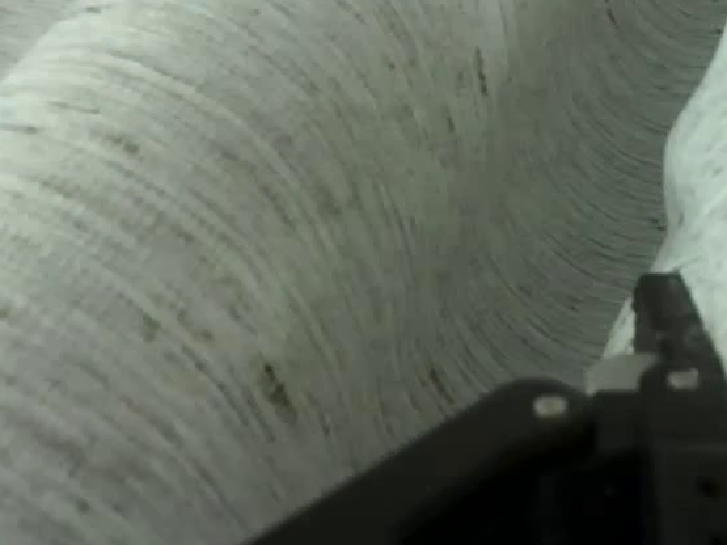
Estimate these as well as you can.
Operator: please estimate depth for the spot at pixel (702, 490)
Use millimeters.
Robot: approx. 94 millimeters
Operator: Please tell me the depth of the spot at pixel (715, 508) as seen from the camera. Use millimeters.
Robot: approx. 92 millimeters
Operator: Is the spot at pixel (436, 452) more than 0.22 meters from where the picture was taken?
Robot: no
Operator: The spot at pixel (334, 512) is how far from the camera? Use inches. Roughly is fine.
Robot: approx. 4 inches
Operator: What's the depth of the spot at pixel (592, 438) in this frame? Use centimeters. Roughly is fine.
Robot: approx. 12 centimeters
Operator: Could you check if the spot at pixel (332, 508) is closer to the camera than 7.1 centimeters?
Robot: no
